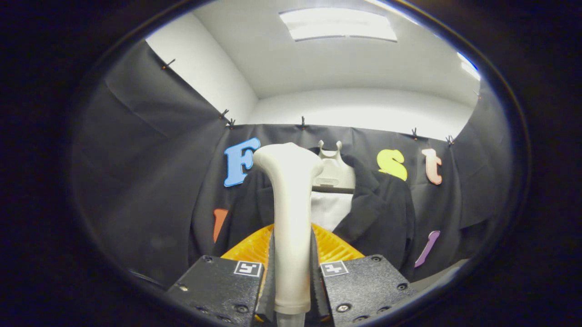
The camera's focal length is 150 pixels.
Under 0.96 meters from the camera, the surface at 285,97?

No.

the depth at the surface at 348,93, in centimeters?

166.1 centimeters.

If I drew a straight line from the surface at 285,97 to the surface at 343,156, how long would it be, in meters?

2.068 meters.

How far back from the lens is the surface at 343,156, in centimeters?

33.6 centimeters.

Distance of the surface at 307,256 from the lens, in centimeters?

9.3 centimeters.

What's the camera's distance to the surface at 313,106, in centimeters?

170.3 centimeters.

